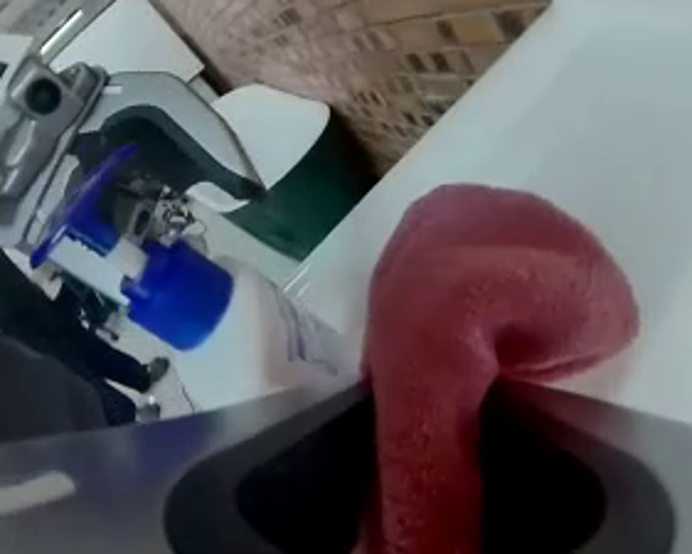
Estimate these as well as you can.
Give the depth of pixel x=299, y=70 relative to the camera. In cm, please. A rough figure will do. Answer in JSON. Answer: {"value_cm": 121}
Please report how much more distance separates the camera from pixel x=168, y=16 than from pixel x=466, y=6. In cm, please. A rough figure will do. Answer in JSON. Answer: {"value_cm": 203}
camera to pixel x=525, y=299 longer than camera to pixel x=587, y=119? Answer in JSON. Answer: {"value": false}
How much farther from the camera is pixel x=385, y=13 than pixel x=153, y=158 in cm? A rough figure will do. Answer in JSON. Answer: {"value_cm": 39}
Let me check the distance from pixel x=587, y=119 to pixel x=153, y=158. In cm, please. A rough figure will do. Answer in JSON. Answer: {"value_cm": 28}
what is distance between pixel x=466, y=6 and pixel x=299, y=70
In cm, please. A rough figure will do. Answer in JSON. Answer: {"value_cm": 95}
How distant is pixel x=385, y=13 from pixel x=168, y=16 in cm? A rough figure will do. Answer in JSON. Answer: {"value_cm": 287}
